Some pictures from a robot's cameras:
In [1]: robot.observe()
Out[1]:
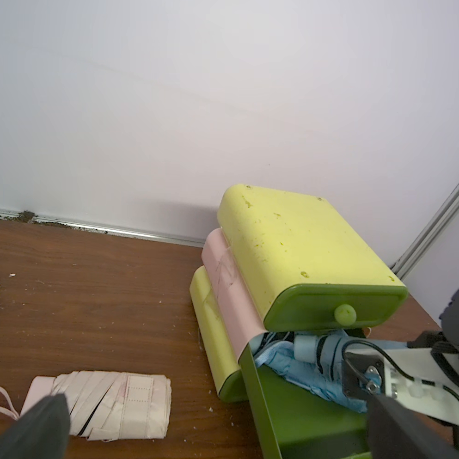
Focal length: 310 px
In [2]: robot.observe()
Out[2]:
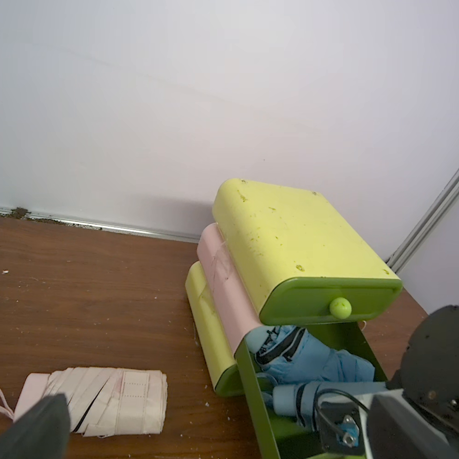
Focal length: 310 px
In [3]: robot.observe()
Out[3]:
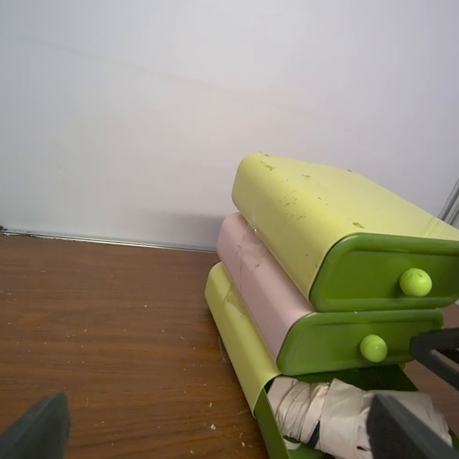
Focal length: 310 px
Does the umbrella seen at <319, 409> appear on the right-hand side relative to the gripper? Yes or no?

yes

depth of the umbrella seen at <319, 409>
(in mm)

280 millimeters

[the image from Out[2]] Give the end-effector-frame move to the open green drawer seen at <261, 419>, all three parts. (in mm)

right by 52 millimeters, down by 218 millimeters and forward by 137 millimeters

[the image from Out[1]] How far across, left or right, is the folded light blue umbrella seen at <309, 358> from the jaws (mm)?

right by 114 millimeters

